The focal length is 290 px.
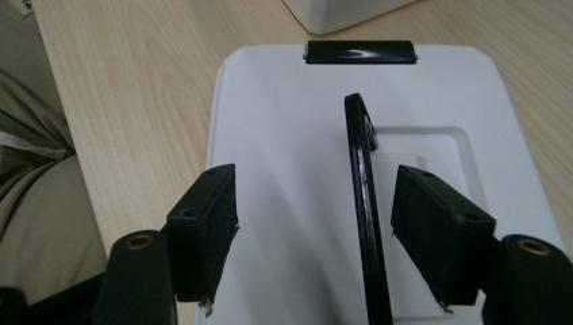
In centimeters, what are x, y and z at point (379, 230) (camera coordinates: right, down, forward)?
(3.3, 2.5, 10.5)

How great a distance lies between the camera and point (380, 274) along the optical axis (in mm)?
106

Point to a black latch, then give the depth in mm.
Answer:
(360, 53), 184 mm

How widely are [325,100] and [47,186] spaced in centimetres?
27.3

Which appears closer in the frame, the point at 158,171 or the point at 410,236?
the point at 410,236

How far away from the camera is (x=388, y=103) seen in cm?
17.5

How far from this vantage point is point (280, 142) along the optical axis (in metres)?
0.164

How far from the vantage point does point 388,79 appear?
0.181 meters

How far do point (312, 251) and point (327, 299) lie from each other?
0.023 m

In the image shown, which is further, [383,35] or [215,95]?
[383,35]

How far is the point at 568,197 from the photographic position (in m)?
0.183

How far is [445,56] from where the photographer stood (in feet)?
0.619

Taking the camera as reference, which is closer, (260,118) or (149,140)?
(260,118)

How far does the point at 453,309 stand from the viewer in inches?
4.83

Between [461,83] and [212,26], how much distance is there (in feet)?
0.588

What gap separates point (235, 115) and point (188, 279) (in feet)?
0.365

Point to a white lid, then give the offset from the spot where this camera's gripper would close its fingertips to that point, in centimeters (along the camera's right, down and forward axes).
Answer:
(270, 122), offset (-1.7, -2.9, 5.6)

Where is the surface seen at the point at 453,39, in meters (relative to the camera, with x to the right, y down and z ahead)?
(0.131, -0.095, 0.228)

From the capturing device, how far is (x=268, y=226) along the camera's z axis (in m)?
0.149
